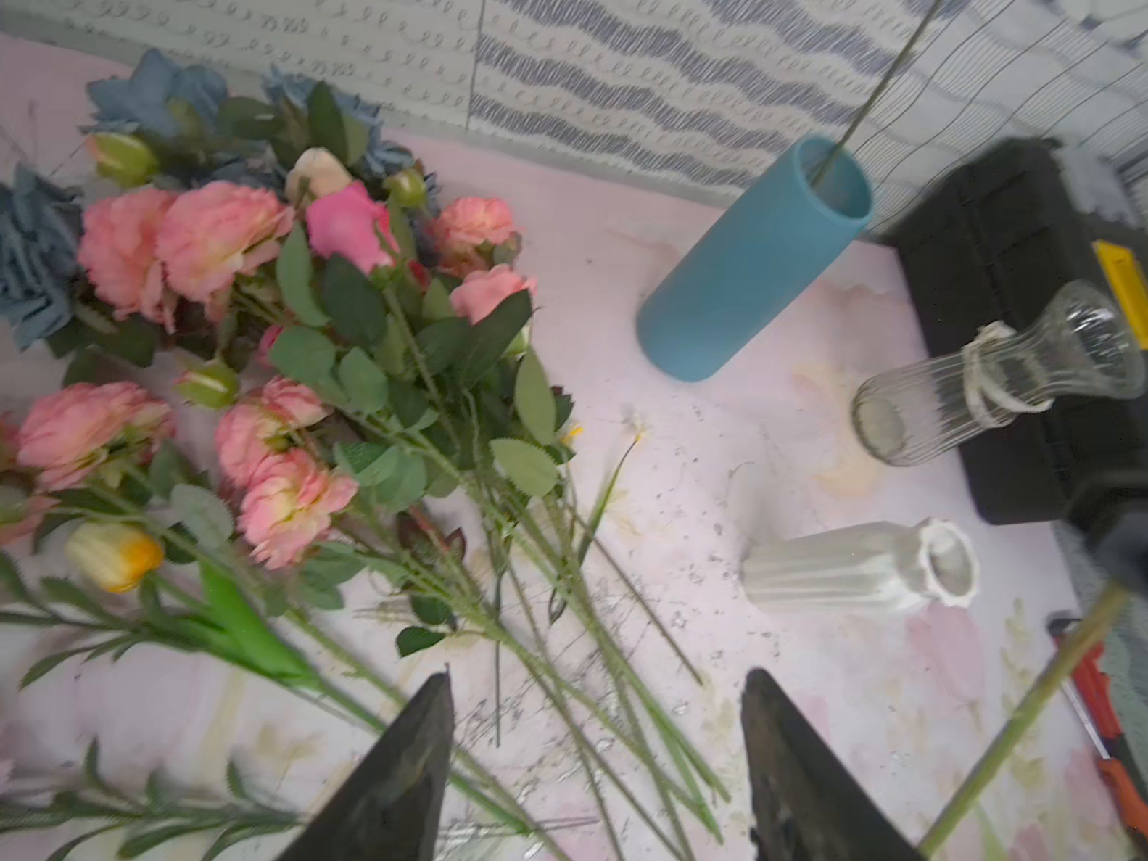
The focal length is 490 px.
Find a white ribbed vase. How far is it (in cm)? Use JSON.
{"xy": [861, 564], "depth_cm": 33.2}
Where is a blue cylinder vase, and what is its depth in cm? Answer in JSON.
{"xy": [755, 257], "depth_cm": 35.0}
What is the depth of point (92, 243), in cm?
26.0
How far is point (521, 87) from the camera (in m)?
0.480
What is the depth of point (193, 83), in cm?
32.3
